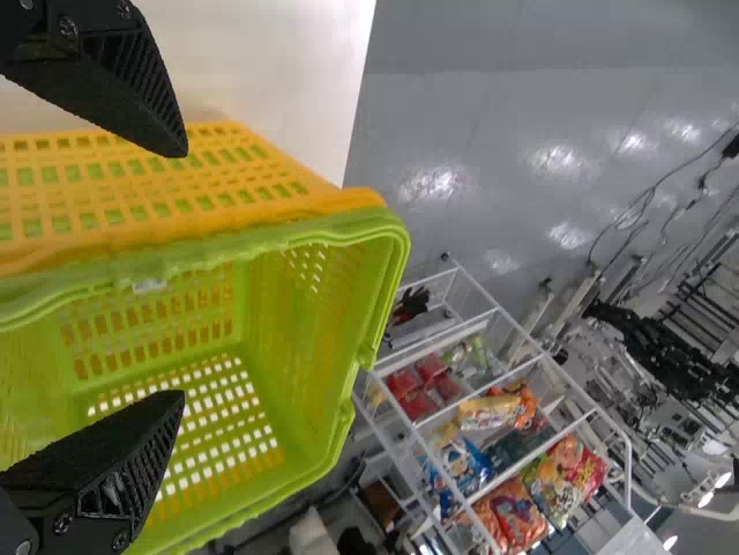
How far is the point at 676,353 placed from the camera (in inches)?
147.38

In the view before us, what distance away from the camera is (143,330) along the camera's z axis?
472mm

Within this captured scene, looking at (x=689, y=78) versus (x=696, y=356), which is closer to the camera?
(x=689, y=78)

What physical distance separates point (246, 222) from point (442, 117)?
4.859 feet

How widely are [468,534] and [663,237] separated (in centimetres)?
378.3

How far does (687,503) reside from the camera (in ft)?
9.88

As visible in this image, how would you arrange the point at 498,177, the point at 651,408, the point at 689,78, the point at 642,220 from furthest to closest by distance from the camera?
the point at 642,220 > the point at 651,408 > the point at 689,78 > the point at 498,177

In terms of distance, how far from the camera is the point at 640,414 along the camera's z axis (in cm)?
299.9

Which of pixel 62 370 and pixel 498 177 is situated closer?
pixel 62 370

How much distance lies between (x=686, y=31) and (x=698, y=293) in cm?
573.9

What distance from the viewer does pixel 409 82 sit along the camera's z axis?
1.40 metres

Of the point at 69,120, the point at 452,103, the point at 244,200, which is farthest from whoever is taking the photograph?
the point at 452,103

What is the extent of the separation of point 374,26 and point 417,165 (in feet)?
1.84

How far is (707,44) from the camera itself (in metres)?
2.28

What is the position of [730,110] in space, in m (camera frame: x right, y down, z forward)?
(2.449, -1.102, 3.041)

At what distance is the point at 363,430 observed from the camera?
3089mm

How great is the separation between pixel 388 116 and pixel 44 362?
125.9cm

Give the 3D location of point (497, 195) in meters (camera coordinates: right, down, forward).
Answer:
(0.607, -0.364, 2.143)

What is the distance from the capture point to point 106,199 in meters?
0.25

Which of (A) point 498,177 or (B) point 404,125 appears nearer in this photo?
(B) point 404,125

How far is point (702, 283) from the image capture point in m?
6.63

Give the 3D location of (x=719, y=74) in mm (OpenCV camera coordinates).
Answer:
(2020, -1141, 2583)

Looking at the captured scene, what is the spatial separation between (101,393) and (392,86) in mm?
1191
